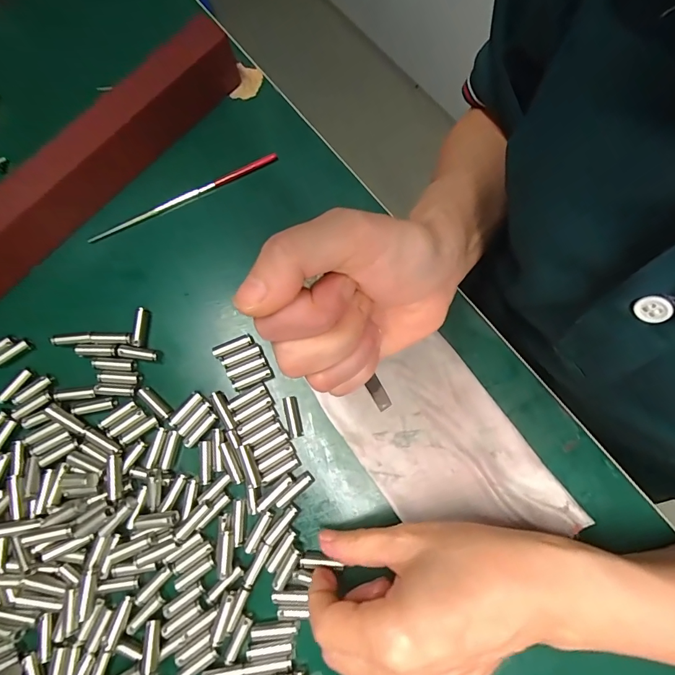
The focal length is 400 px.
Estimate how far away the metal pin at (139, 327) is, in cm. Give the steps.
Edge pixels: (143, 307), (137, 347)
True span ≈ 2.5 cm
Span in pixels = √((143 − 137)² + (347 − 307)²) = 40 px
Distance = focal length × true span ÷ span in pixels = 400 × 2.5 ÷ 40 = 25.0 cm
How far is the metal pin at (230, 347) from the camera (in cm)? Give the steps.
Edge pixels: (212, 354), (252, 337)
True span ≈ 2.7 cm
Span in pixels = √((252 − 212)² + (354 − 337)²) = 43 px
Distance = focal length × true span ÷ span in pixels = 400 × 2.7 ÷ 43 = 25.1 cm
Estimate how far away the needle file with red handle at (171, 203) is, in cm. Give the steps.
Edge pixels: (89, 243), (277, 156)
True span ≈ 14.1 cm
Span in pixels = √((277 − 89)² + (243 − 156)²) = 207 px
Distance = focal length × true span ÷ span in pixels = 400 × 14.1 ÷ 207 = 27.2 cm
